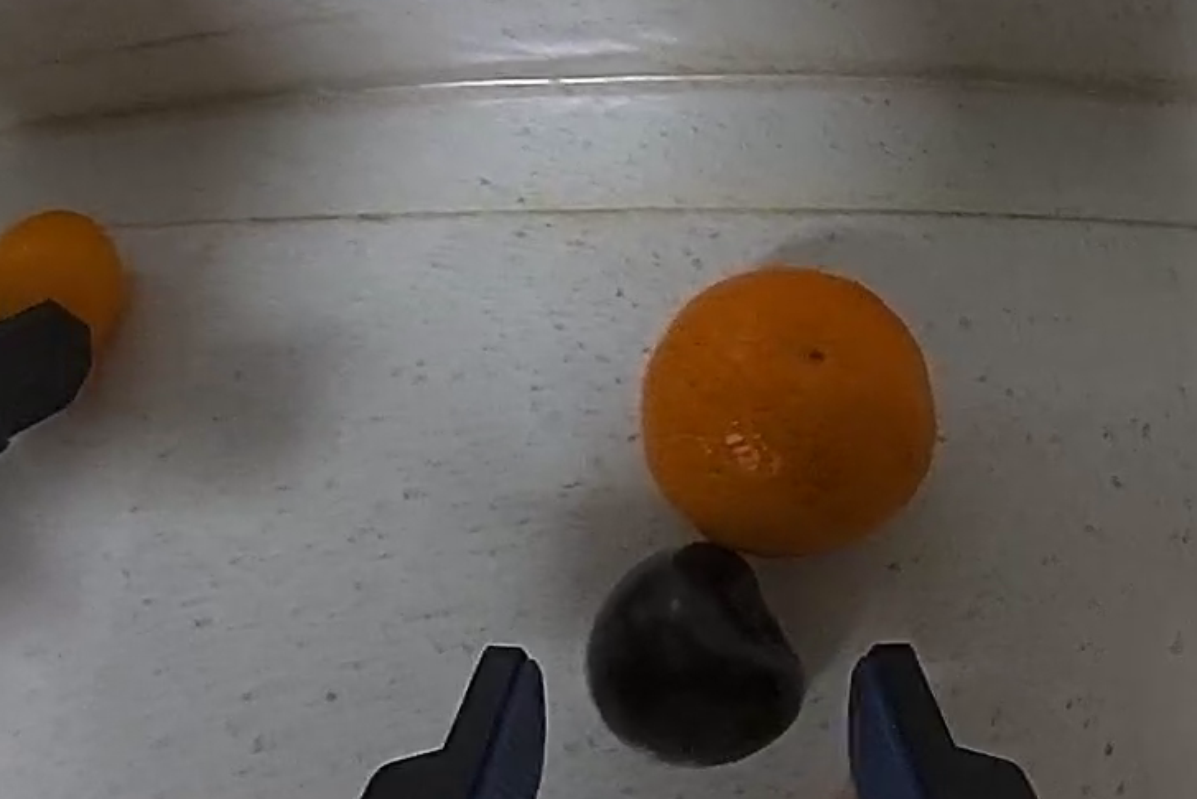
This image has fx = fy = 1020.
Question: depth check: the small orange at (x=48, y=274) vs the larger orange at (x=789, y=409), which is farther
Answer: The small orange sits farther back.

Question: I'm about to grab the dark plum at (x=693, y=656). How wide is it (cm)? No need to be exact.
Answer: I'd put it at 3cm.

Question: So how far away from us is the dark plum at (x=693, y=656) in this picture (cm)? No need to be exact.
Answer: Maybe 13cm.

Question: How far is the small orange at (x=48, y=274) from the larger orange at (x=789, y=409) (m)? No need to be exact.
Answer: ~0.13m

